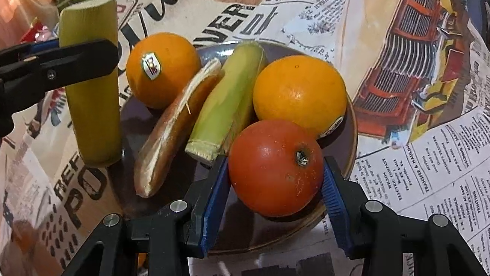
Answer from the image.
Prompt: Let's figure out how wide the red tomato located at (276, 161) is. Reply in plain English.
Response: Somewhere near 44 millimetres.

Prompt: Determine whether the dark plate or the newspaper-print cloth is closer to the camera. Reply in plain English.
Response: I'd say the dark plate.

